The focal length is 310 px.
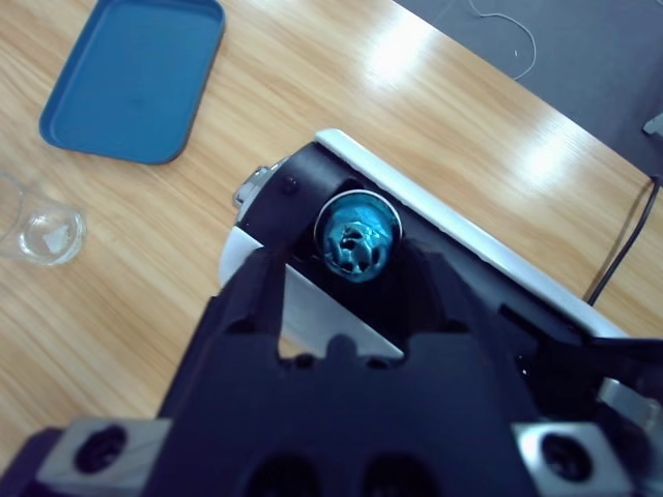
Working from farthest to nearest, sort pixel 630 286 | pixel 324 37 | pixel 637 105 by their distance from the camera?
1. pixel 637 105
2. pixel 324 37
3. pixel 630 286

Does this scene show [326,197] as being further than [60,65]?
No

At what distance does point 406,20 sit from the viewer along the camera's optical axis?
16.29 inches

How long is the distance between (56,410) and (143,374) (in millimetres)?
91

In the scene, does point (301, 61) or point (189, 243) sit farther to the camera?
point (301, 61)

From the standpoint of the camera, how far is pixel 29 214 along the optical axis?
0.326m

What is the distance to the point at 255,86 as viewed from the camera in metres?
0.378

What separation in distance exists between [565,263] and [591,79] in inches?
61.62

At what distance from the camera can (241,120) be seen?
0.368m

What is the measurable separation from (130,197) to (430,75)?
0.394 m

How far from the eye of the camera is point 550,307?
122 mm

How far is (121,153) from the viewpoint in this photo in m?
0.347

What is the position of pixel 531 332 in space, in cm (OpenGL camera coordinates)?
(7.4, -2.7, -11.8)

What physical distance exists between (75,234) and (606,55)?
210.5cm

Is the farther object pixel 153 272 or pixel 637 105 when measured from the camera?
pixel 637 105

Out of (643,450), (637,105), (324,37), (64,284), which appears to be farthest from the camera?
(637,105)

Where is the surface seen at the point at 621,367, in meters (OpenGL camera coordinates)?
(0.085, -0.032, -0.091)

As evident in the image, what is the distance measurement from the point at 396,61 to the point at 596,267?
35.3 cm

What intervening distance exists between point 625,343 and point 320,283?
0.107 meters

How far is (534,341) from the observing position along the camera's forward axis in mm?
117

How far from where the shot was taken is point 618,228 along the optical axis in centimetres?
36.9

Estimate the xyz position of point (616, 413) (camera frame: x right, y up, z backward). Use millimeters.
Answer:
(80, -44, -87)

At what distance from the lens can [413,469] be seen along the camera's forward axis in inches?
1.71
